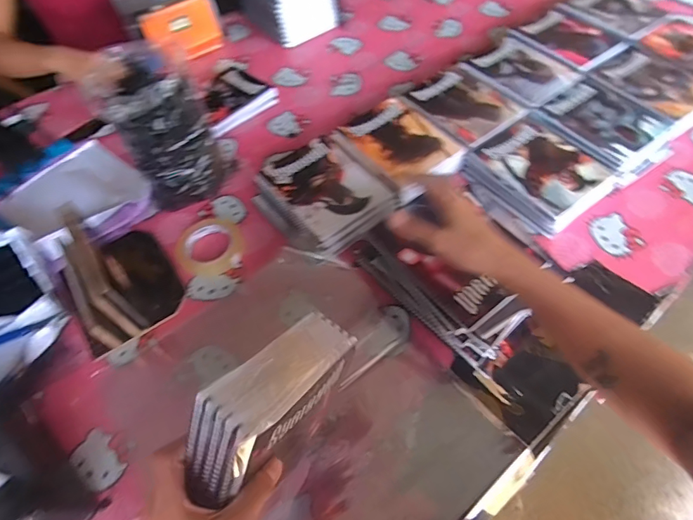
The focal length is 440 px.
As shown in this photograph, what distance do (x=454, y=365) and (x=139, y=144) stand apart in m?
0.586

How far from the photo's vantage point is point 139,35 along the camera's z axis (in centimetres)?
108.4

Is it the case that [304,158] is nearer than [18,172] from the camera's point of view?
Yes

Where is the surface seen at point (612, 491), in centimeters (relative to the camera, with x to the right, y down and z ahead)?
(80.0, 69.6, 125.7)

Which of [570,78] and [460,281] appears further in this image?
[570,78]

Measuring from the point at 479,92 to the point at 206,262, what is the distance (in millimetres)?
615

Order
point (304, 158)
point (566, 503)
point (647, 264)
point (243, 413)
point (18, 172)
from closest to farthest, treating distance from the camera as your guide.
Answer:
point (243, 413) → point (647, 264) → point (304, 158) → point (18, 172) → point (566, 503)

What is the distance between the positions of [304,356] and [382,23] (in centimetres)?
102.5

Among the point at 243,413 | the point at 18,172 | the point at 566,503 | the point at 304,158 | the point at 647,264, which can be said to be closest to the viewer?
the point at 243,413

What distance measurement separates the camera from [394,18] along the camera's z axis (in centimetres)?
114.1

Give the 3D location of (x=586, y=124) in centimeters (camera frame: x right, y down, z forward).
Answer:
(44.6, -25.2, 78.1)

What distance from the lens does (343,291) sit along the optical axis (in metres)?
0.683

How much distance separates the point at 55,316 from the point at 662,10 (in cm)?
137.7

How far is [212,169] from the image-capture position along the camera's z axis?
80.0cm

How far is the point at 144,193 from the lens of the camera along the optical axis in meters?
0.866

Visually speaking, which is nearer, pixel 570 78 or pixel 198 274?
pixel 198 274

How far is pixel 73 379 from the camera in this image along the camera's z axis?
674 mm

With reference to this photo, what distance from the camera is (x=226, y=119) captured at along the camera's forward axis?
95.0 centimetres

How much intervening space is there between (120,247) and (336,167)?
0.400m

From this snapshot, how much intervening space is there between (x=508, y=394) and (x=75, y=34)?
4.833ft

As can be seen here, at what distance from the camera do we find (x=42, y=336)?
2.228 ft

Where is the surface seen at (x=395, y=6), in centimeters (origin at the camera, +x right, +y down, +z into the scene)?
(13.4, -68.8, 118.3)

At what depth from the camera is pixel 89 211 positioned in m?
0.820
